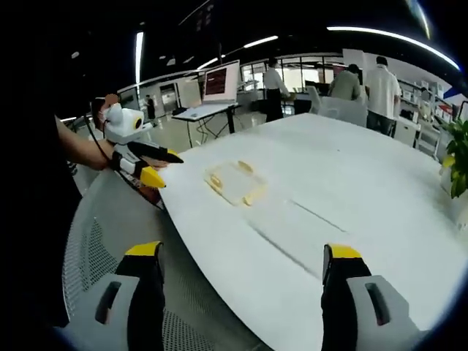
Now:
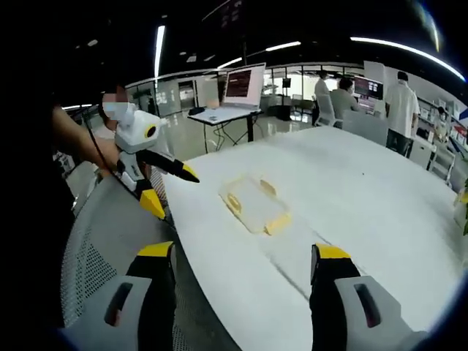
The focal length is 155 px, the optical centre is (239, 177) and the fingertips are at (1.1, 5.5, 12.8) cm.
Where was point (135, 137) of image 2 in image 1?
[126, 129]
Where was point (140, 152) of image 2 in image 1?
[130, 143]
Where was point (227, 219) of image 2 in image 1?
[210, 197]
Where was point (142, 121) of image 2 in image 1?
[129, 115]
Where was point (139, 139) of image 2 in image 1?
[129, 131]
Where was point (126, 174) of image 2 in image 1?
[124, 160]
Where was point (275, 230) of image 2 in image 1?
[253, 200]
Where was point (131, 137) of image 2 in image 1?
[123, 130]
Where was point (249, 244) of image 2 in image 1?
[231, 215]
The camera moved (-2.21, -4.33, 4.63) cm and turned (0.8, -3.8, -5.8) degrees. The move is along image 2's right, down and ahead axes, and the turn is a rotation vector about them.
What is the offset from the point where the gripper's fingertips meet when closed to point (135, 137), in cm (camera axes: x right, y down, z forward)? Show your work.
Match in image 1: (126, 129)
Lens distortion: too large to triangulate
Depth ≈ 20.7 cm
Right of the camera ≈ -17.1 cm
Down from the camera ≈ -6.7 cm
Offset = (right, down, depth) - fingertips = (-17.1, -6.7, 20.7) - (1.1, 5.5, 12.8) = (-18.2, -12.2, 7.9) cm
Between the fingers? no
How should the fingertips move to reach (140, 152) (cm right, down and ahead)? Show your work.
Match in image 1: (130, 143)
Lens distortion: too large to triangulate
Depth ≈ 24.8 cm
Right of the camera ≈ -18.7 cm
Down from the camera ≈ -4.8 cm
Offset = (right, down, depth) - fingertips = (-18.7, -4.8, 24.8) - (1.1, 5.5, 12.8) = (-19.8, -10.3, 12.0) cm
Between the fingers? no
